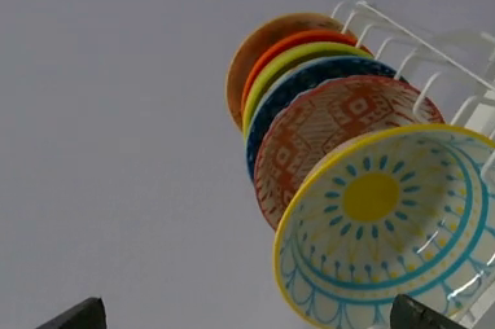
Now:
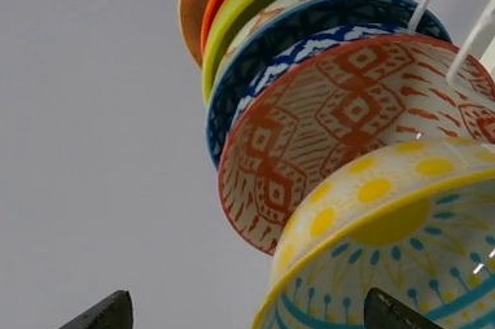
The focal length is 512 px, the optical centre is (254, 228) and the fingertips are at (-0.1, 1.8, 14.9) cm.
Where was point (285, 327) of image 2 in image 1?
[303, 272]
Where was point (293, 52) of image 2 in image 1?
[315, 84]
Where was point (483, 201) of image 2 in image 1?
[435, 192]
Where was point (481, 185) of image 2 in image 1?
[433, 178]
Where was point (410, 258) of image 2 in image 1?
[384, 237]
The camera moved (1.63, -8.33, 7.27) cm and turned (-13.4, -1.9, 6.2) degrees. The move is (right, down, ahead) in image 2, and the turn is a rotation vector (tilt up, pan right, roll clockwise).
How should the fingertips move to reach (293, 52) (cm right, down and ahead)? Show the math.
Same point in image 1: (315, 84)
Lens distortion: small
Corrected for the turn = (315, 84) rotated by (13.4, 1.9, -6.2) degrees = (315, -66)
Parallax in y = -66 - 52 = -118 px
Pixels from centre = -66 - 228 = -294 px
Depth = (focal length * move down - pixels from centre * move ahead) / parallax = (512 * (-8.33) - (-294) * 7.27) / (-118) = (-4264.96 - (-2137.38)) / (-118) = -2127.58 / (-118) = 18.0 cm
Right of the camera = (x - centre x) * depth / focal length = (293 - 254) * 18.0 / 512 = 1.4 cm
Down from the camera = (y - centre y) * depth / focal length = (52 - 228) * 18.0 / 512 = -6.2 cm
From the fingertips = (right, down, depth) - fingertips = (1.4, -6.2, 18.0) - (-0.1, 1.8, 14.9) = (1.5, -8.0, 3.1) cm
Would the fingertips close on that exact spot? no
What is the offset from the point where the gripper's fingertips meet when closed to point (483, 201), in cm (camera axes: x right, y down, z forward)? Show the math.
Same point in image 1: (435, 192)
Lens distortion: small
Corrected for the turn = (435, 192) rotated by (13.4, 1.9, -6.2) degrees = (452, 44)
Parallax in y = 44 - 201 = -157 px
Pixels from centre = 44 - 228 = -184 px
Depth = (focal length * move down - pixels from centre * move ahead) / parallax = (512 * (-8.33) - (-184) * 7.27) / (-157) = (-4264.96 - (-1337.68)) / (-157) = -2927.28 / (-157) = 18.6 cm
Right of the camera = (x - centre x) * depth / focal length = (483 - 254) * 18.6 / 512 = 8.3 cm
Down from the camera = (y - centre y) * depth / focal length = (201 - 228) * 18.6 / 512 = -1.0 cm
From the fingertips = (right, down, depth) - fingertips = (8.3, -1.0, 18.6) - (-0.1, 1.8, 14.9) = (8.4, -2.8, 3.7) cm
Would the fingertips close on that exact spot? no
